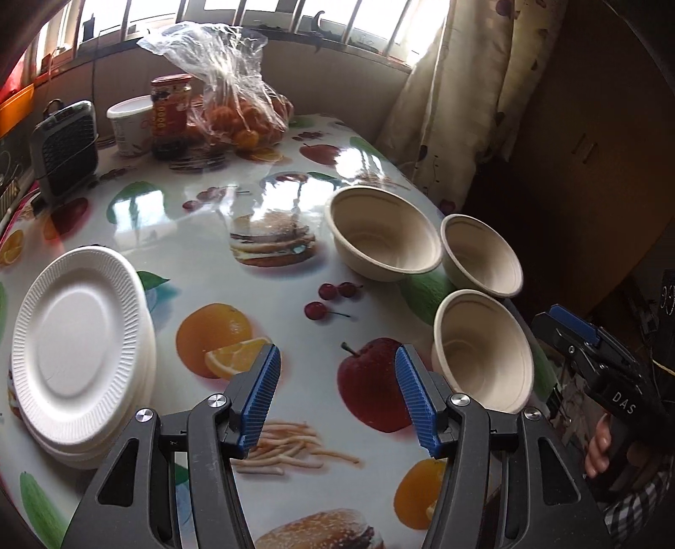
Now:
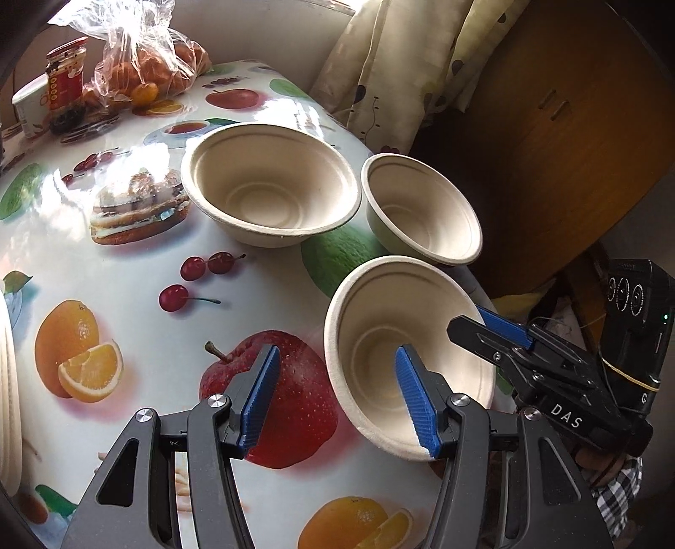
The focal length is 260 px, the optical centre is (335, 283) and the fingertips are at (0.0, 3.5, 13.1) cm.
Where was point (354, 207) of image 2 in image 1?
[440, 255]
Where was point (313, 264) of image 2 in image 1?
[408, 296]
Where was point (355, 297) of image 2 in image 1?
[445, 317]
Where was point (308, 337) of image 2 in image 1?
[409, 343]
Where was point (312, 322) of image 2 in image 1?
[411, 334]
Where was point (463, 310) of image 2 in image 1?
[514, 330]
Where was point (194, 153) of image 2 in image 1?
[330, 207]
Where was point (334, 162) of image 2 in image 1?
[422, 222]
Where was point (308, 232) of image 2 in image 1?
[410, 272]
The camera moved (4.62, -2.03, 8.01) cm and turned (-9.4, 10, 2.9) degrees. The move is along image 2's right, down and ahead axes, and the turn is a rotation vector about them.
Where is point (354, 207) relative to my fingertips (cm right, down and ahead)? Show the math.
In image 1: (440, 255)
Lens distortion: too large to triangulate
Depth by eye ≈ 17.0 cm
Right of the camera = (x − centre x) × depth / focal length = (354 − 335) × 17.0 / 260 = 1.2 cm
Down from the camera = (y − centre y) × depth / focal length = (207 − 283) × 17.0 / 260 = -5.0 cm
From the fingertips = (right, down, depth) − fingertips = (1.2, -5.0, 17.0) − (0.0, 3.5, 13.1) = (1.2, -8.5, 3.9) cm
Between the fingers? no
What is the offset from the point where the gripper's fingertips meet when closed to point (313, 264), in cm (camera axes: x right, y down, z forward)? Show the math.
In image 1: (408, 296)
Lens distortion: small
Corrected for the turn = (408, 296) rotated by (9.4, -10, -2.9) degrees = (361, 251)
Disparity in x = 361 − 313 = 48 px
Pixels from centre = 361 − 335 = 26 px
Depth = (focal length × move right − pixels from centre × move ahead) / disparity = (260 × 4.62 − 26 × 8.01) / 48 = (1201.2 − 208.26) / 48 = 992.94 / 48 = 20.7 cm
Right of the camera = (x − centre x) × depth / focal length = (313 − 335) × 20.7 / 260 = -1.8 cm
Down from the camera = (y − centre y) × depth / focal length = (264 − 283) × 20.7 / 260 = -1.5 cm
From the fingertips = (right, down, depth) − fingertips = (-1.8, -1.5, 20.7) − (0.0, 3.5, 13.1) = (-1.8, -5.0, 7.6) cm
Between the fingers? no
